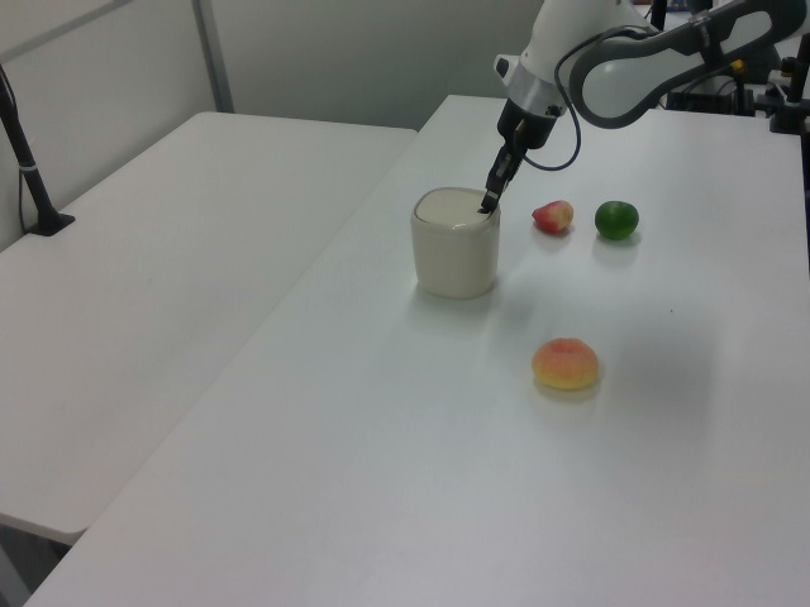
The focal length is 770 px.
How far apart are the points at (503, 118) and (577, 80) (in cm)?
17.3
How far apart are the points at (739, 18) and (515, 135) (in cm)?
32.4
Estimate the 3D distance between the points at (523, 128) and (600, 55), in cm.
18.3
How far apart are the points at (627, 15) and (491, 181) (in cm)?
28.1
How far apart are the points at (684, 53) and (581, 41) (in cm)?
14.9
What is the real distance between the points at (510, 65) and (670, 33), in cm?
24.8
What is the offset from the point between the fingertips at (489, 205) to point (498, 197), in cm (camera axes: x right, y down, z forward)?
1.1, -0.9, -2.1
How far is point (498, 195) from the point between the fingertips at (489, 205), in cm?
2.9
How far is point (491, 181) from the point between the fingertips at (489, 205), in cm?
8.2
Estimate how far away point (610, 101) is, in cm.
89.8
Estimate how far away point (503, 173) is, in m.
1.083
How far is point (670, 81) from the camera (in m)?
0.878
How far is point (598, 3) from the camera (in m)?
0.938
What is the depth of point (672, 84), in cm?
88.0
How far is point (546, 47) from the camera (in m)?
0.983
